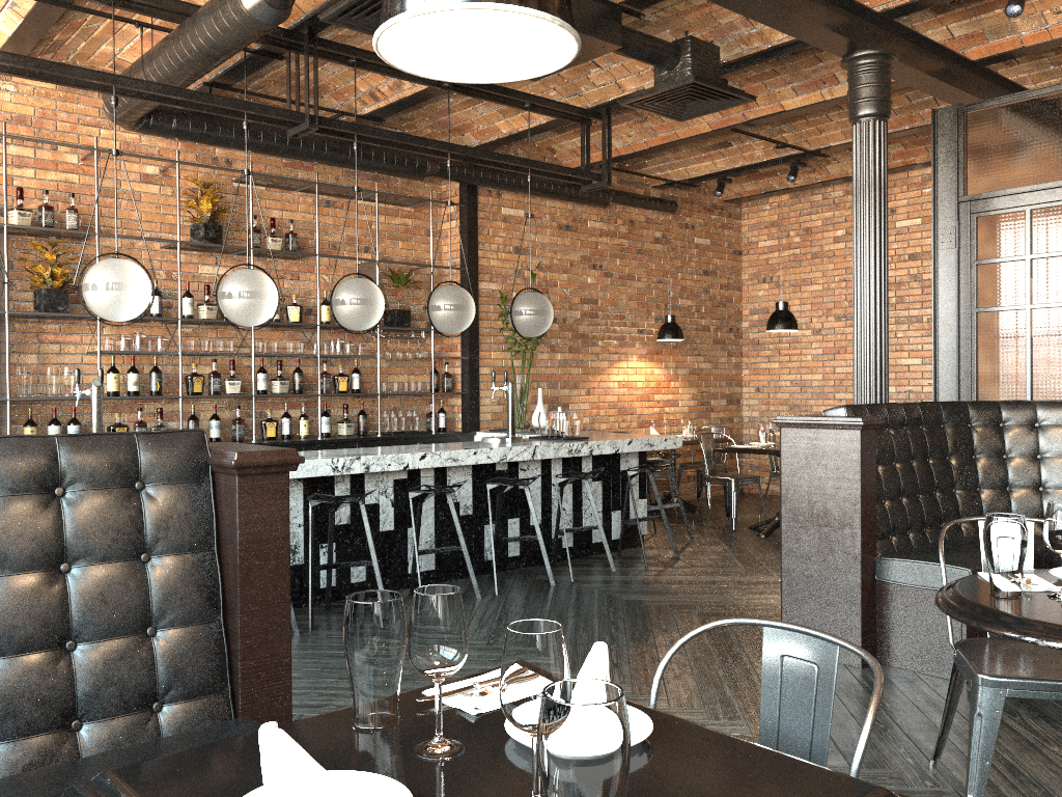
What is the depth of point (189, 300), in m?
6.929
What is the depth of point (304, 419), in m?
7.555
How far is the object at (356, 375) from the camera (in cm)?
793.2
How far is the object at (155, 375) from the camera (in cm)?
681.3
